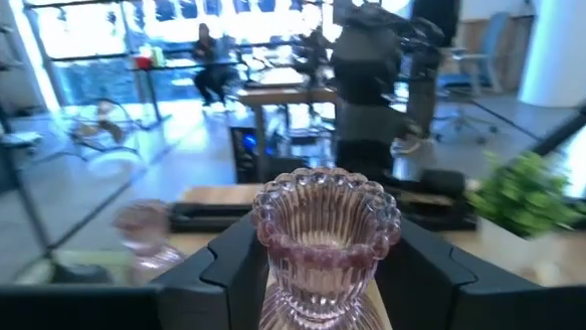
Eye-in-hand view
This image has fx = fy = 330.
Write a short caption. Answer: A black gripper closes around a pinkish ribbed glass piece in a bright, blurry room.
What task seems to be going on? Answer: Gripping a glass holder
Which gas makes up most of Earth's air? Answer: Nitrogen
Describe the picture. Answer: Black gripper fingers are around a ribbed, pink-tinted glass piece, with a similar one to the left, a green plant to the right, and a blurry room with a seated person and large windows behind.
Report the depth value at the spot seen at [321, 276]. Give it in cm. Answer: Judging by eye, the spot seen at [321, 276] is 8 cm from the camera.
